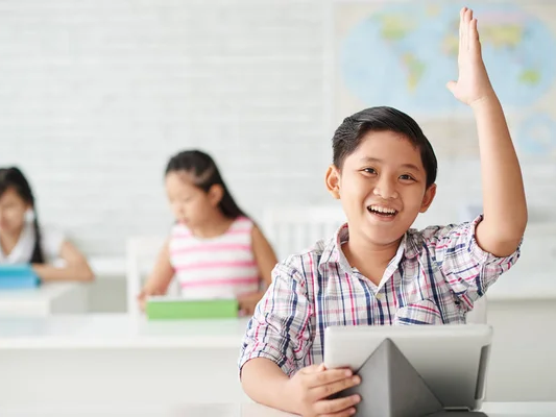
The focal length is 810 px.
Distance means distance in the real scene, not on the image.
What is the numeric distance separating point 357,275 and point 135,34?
3049mm

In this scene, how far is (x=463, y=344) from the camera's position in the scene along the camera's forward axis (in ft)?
3.26

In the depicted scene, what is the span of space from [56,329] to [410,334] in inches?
48.0

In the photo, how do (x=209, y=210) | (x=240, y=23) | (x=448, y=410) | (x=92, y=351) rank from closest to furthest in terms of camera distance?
(x=448, y=410)
(x=92, y=351)
(x=209, y=210)
(x=240, y=23)

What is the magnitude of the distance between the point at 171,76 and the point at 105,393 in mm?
2337

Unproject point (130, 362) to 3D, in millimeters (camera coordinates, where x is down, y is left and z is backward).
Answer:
(381, 364, -2012)

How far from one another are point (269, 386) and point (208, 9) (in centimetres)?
314

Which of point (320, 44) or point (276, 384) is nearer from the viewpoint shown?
point (276, 384)

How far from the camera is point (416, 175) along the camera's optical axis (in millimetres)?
1267

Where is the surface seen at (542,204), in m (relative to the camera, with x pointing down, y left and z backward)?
(-0.02, -1.32, -4.06)

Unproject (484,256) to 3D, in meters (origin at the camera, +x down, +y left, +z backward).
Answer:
(0.07, -0.30, -1.20)

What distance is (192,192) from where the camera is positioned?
8.19 feet

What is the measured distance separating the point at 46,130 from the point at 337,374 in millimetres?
3384

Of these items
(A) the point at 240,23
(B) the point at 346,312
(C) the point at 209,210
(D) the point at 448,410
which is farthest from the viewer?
(A) the point at 240,23

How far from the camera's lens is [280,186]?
4117 mm

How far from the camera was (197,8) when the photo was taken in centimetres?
404

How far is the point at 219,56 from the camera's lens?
13.3 ft

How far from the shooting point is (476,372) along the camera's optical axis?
3.39 feet

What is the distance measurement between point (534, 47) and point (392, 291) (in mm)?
3082

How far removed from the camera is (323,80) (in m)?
4.08

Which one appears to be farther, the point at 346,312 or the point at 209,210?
the point at 209,210

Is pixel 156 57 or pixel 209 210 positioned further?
pixel 156 57

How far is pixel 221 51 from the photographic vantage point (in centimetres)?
407
